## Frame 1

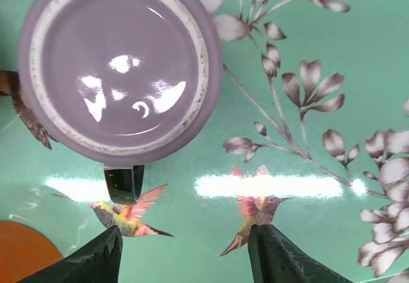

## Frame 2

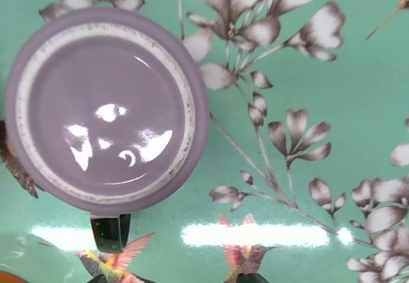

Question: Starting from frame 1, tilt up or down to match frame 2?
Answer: Up.

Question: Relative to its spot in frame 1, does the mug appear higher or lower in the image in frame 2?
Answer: Lower.

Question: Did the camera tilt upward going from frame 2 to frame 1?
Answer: No.

